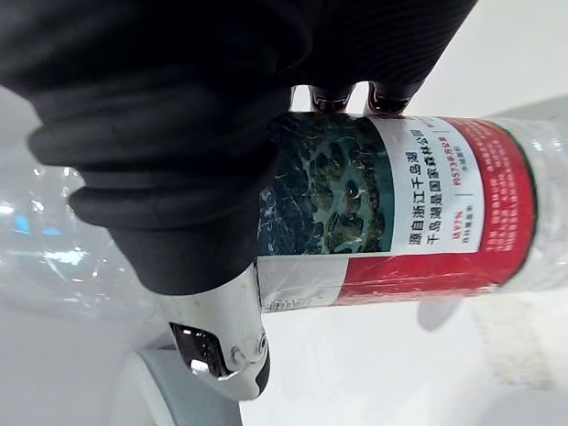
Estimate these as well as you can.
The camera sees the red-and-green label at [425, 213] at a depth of 3.3 in.
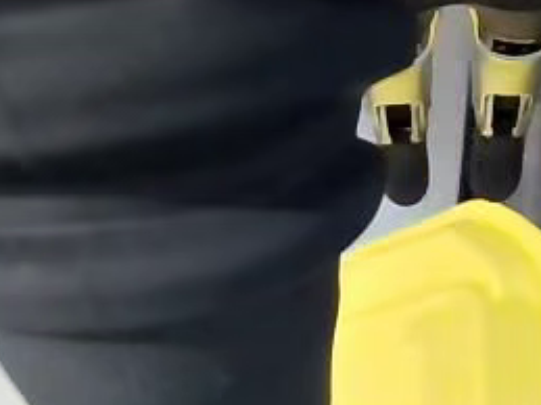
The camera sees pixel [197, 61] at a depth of 1.9 in.
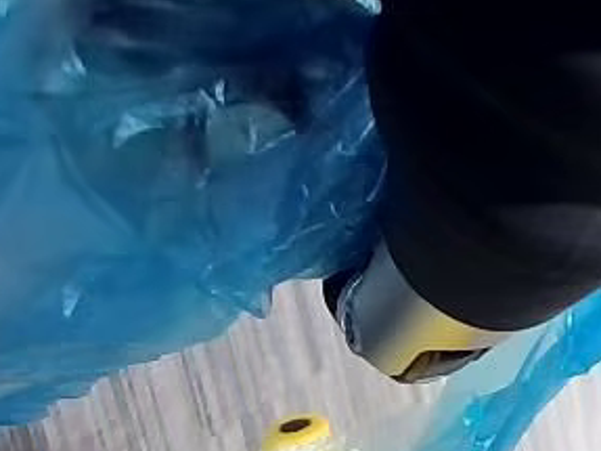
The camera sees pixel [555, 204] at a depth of 2.4 in.
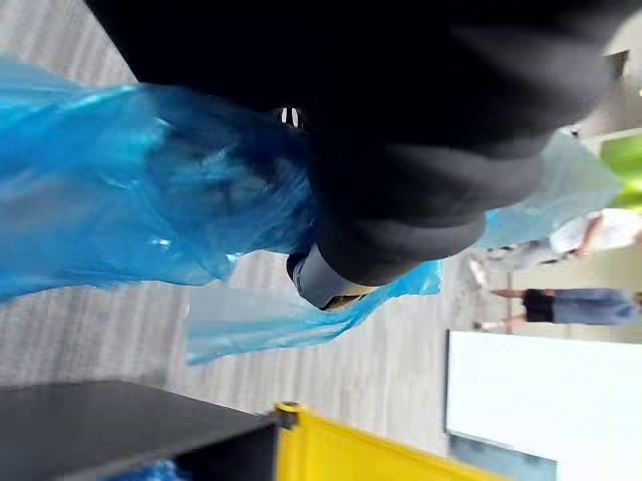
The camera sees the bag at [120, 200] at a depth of 4.0 in.
